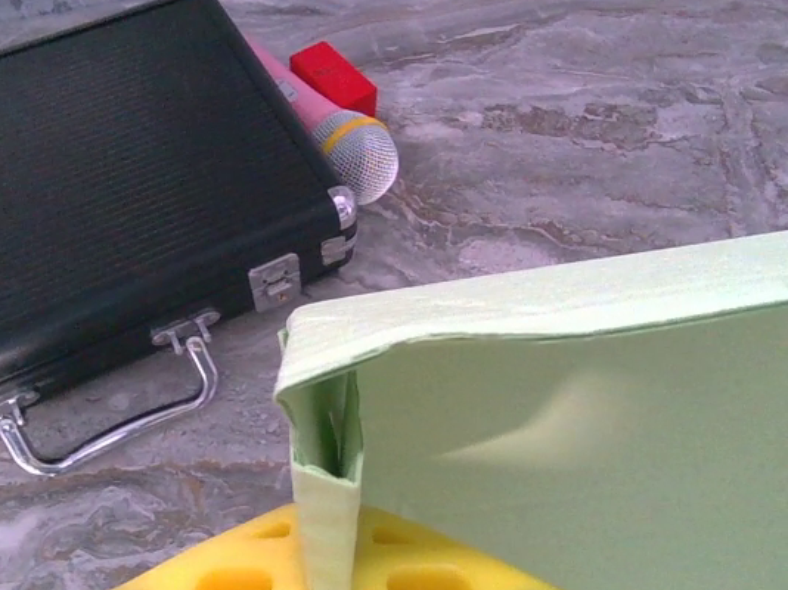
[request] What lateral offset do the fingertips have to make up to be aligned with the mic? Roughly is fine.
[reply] Should be 8 millimetres right.
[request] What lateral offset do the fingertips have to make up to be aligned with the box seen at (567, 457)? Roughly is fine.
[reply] Should be 52 millimetres right.
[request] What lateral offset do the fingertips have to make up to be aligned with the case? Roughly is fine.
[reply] Should be 147 millimetres left.
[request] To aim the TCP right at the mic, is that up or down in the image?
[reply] It's up.
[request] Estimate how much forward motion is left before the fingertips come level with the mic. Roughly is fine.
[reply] That'd be 271 millimetres.
